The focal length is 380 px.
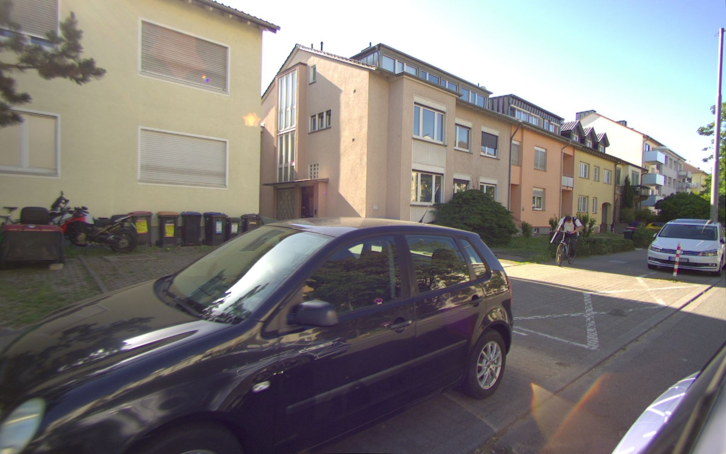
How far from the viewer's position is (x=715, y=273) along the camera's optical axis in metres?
11.4

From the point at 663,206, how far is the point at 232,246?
54.4m

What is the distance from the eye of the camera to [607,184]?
38133 millimetres

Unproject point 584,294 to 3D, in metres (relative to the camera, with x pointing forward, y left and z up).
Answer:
(7.75, -4.67, -1.42)

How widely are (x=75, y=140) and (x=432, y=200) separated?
47.8 feet

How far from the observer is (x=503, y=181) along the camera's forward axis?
25.2 metres

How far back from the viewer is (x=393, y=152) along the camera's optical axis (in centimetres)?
1777

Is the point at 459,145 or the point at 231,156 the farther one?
the point at 459,145

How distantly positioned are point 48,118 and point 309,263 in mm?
10696

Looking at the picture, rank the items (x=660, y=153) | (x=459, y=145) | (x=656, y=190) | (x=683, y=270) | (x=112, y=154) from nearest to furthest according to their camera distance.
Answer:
(x=112, y=154) → (x=683, y=270) → (x=459, y=145) → (x=660, y=153) → (x=656, y=190)

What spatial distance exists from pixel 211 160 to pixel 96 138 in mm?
3288

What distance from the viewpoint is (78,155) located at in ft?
34.2

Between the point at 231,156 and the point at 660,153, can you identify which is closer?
the point at 231,156

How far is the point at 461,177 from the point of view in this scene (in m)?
22.1

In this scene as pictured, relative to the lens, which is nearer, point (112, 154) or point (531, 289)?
point (531, 289)

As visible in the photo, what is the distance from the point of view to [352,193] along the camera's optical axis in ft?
59.3

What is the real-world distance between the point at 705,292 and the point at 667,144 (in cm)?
5137

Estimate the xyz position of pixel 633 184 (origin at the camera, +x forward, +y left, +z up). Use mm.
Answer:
(41285, -30289, 4057)

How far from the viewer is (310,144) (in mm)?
21013

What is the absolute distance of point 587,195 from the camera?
3519cm

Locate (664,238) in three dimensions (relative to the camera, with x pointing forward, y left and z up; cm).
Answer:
(1221, -998, -50)

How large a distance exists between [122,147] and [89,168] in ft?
3.44

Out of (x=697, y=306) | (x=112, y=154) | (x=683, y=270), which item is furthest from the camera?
(x=683, y=270)
